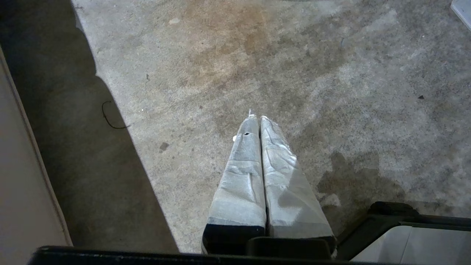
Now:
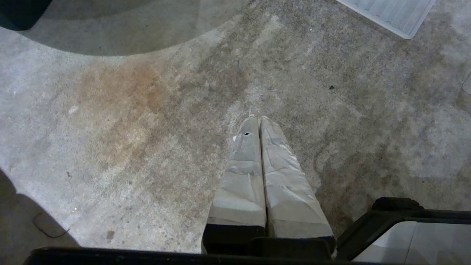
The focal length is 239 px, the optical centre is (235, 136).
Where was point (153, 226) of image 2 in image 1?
[206, 155]
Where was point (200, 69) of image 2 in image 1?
[305, 31]
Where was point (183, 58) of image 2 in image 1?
[293, 15]
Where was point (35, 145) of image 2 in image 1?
[127, 39]
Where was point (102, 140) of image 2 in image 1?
[190, 58]
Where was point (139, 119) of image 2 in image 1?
[231, 54]
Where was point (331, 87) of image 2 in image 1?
[420, 97]
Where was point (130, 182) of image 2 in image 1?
[200, 107]
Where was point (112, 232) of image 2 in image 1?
[167, 145]
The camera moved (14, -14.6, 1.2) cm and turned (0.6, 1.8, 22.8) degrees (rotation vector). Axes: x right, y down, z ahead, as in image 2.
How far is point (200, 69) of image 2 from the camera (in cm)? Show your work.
Same point in image 1: (305, 31)
Lens distortion: small
With the camera's turn undone = (305, 31) rotated by (-0.6, -1.8, -22.8) degrees = (252, 17)
Disparity in x = 252 − 200 = 52 px
Pixels from centre = 252 − 235 = 17 px
Depth = (focal length × move right − pixels from centre × move ahead) / disparity = (239 × 14 − 17 × 1.2) / 52 = (3346 − 20.4) / 52 = 3325.6 / 52 = 64.0 cm
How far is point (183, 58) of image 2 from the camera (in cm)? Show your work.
Same point in image 1: (293, 15)
Lens distortion: small
With the camera's turn undone = (293, 15) rotated by (-0.6, -1.8, -22.8) degrees = (235, 7)
Disparity in x = 235 − 183 = 52 px
Pixels from centre = 235 − 235 = 0 px
Depth = (focal length × move right − pixels from centre × move ahead) / disparity = (239 × 14 − 0 × 1.2) / 52 = (3346 − 0) / 52 = 3346 / 52 = 64.3 cm
